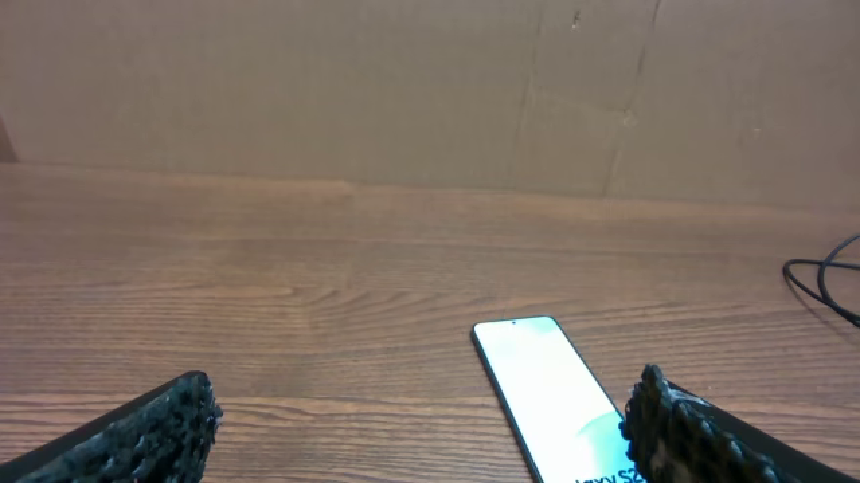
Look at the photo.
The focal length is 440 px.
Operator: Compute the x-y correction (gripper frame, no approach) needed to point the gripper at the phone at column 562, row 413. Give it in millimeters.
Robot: Right 90 mm, down 164 mm.
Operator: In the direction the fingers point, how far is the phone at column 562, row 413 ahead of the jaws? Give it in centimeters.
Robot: 14.5 cm.
